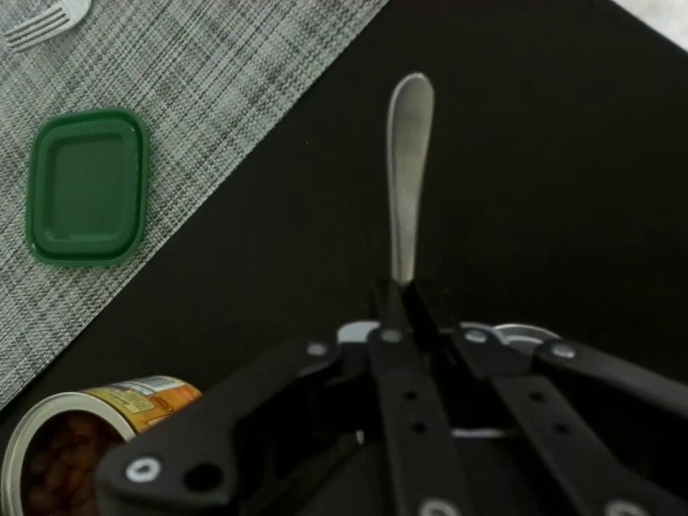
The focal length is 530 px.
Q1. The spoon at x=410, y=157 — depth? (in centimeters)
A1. I'd say 17.0 cm.

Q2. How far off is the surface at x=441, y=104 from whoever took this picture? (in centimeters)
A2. Maybe 24.2 cm.

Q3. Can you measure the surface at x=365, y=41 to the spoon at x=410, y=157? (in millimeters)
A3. About 113 mm apart.

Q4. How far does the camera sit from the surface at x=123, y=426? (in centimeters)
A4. Depth: 20.6 cm.

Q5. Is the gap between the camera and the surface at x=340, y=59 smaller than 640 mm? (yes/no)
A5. yes

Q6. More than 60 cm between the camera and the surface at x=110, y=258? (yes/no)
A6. no

